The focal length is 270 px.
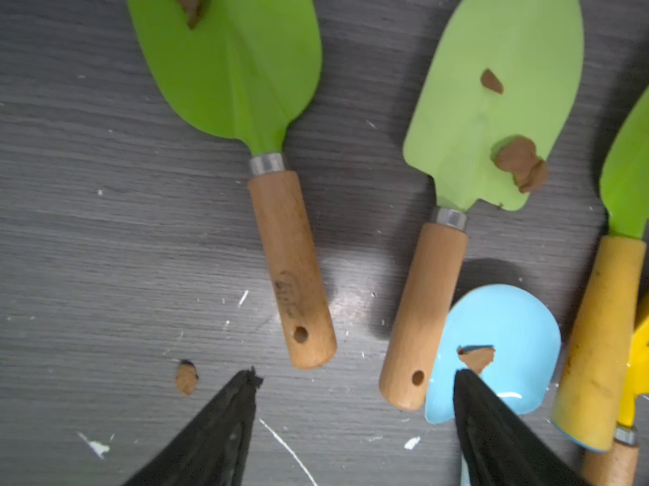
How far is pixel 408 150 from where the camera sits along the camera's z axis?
0.382ft

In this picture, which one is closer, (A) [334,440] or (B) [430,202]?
(B) [430,202]

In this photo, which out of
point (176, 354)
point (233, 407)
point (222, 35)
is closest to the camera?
point (233, 407)

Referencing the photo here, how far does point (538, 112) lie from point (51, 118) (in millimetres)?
213

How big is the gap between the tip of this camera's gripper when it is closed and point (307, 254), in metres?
0.050

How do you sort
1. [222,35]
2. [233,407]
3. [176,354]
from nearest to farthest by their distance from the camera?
1. [233,407]
2. [222,35]
3. [176,354]

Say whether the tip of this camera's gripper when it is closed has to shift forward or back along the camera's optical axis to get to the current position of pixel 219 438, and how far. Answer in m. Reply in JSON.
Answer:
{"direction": "back", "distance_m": 0.019}

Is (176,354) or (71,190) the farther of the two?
(176,354)

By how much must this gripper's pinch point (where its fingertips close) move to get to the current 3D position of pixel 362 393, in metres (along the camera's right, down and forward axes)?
(0.014, 0.035, 0.066)

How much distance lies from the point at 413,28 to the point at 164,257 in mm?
151

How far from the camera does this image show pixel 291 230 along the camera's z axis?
11.3 cm

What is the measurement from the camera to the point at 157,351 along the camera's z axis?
155mm

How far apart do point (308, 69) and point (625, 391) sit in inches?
9.59

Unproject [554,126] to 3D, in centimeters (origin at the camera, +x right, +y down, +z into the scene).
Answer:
(10.8, -5.1, 11.6)

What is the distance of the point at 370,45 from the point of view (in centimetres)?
11.3

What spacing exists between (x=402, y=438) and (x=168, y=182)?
19.0 cm

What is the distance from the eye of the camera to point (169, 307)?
5.82 inches

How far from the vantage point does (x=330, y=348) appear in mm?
119

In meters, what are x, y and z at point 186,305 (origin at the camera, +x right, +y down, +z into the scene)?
(-0.069, 0.029, 0.147)

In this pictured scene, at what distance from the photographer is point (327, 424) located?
0.168 m

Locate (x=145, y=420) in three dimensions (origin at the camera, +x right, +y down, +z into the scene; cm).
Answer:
(-10.1, 9.5, 16.8)

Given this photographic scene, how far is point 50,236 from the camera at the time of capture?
140 mm

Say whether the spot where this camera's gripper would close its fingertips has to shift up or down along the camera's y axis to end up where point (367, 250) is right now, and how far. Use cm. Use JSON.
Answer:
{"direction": "up", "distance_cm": 4.4}

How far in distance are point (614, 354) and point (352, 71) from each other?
177 mm

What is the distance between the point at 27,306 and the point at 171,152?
0.346ft

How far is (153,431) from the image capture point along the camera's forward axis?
0.170m

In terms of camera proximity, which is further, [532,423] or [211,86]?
[532,423]
